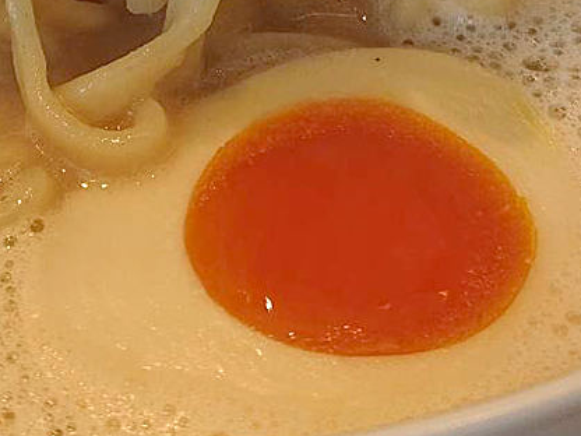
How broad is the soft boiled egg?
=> ~3.5 centimeters
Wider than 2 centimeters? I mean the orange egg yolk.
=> yep
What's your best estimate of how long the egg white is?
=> ~5.3 centimeters
